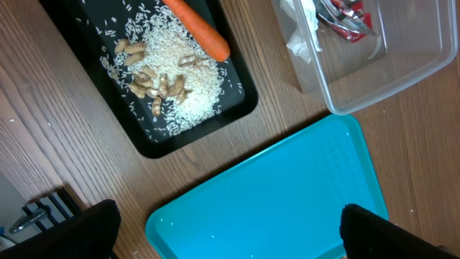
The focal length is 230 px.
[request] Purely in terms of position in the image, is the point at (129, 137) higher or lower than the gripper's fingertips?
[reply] higher
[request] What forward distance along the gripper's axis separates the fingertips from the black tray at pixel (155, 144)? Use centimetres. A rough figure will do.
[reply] 24 centimetres
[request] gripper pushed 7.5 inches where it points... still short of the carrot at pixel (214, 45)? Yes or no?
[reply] yes
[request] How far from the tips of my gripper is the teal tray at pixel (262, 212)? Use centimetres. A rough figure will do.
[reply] 36 centimetres
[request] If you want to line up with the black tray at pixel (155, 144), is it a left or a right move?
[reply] left
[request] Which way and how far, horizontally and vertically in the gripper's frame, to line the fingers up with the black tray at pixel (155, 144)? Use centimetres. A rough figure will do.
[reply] 12 centimetres left, 11 centimetres down
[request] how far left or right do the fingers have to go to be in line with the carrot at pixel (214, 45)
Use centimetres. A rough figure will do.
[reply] 2 centimetres left
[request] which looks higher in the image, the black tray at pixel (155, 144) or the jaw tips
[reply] the black tray at pixel (155, 144)
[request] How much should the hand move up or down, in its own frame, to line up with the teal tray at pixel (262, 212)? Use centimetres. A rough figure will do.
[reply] 25 centimetres down
